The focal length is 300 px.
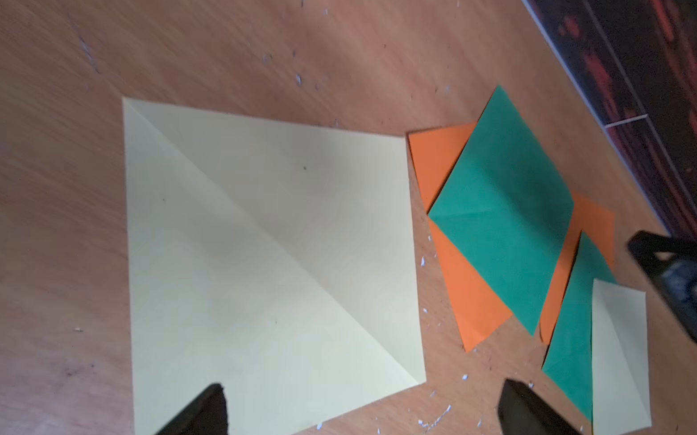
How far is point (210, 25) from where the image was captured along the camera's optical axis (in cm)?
19.9

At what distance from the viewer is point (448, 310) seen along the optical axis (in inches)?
10.42

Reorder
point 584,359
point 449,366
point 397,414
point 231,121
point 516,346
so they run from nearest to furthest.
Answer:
point 231,121 < point 397,414 < point 449,366 < point 516,346 < point 584,359

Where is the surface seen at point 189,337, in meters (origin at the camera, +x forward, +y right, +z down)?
(0.173, -0.090, 0.064)

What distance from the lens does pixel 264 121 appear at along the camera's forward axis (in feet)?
0.69

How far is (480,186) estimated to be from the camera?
0.996 feet

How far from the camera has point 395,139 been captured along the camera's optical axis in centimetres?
26.0

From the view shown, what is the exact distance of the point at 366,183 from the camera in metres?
0.24

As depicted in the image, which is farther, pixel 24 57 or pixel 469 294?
pixel 469 294

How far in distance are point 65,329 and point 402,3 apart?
33.1 cm

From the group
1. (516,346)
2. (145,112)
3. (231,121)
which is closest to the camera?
(145,112)

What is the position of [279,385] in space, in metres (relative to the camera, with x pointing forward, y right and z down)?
(0.192, -0.044, 0.102)

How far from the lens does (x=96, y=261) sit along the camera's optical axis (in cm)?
15.9

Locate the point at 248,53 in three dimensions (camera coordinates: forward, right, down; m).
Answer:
(0.209, -0.067, -0.103)

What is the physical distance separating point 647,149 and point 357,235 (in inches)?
22.57

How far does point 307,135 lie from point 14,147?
0.15 metres

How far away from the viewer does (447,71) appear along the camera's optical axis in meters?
0.30

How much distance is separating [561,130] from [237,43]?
40.6cm

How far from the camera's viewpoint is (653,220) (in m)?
0.52

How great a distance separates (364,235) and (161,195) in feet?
0.44

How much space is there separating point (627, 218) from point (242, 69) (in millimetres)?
590

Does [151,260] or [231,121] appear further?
[231,121]

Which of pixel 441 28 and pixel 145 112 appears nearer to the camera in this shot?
pixel 145 112
